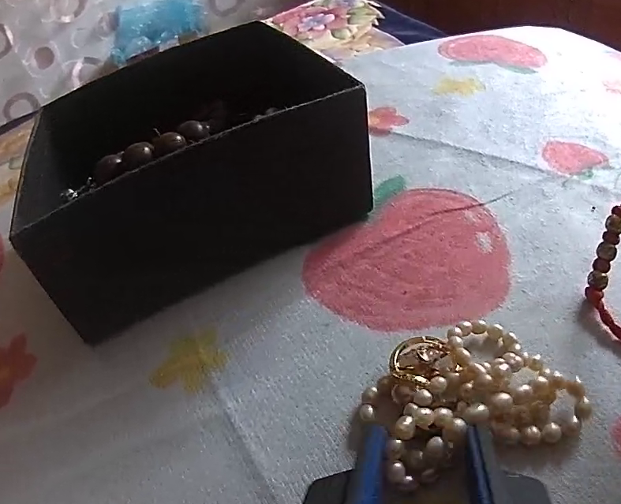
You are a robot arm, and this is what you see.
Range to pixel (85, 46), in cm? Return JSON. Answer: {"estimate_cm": 170.9}
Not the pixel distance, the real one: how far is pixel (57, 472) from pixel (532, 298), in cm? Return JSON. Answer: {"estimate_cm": 17.4}
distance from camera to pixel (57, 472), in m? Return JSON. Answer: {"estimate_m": 0.135}
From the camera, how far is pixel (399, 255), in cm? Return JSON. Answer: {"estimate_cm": 17.7}
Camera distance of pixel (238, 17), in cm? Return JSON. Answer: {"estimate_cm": 189.6}
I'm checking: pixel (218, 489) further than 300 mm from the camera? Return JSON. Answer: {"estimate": false}
